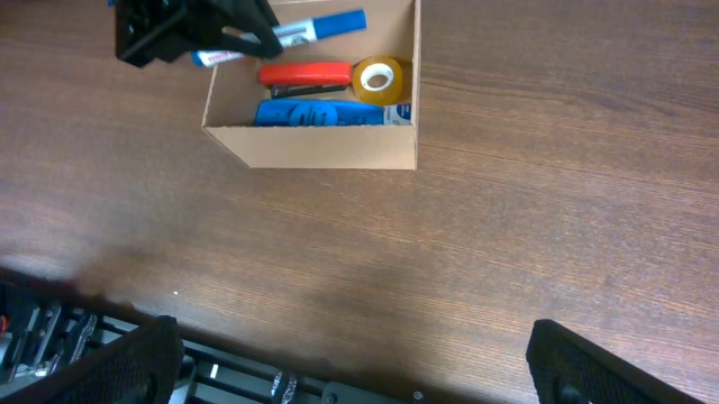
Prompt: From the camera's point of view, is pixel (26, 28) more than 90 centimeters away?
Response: No

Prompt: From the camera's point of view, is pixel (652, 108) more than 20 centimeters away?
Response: Yes

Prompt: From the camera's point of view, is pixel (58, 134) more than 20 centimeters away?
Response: Yes

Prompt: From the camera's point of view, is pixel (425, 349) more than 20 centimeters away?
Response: Yes

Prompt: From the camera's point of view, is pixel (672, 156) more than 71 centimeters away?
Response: No

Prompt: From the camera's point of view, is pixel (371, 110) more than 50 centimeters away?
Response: No

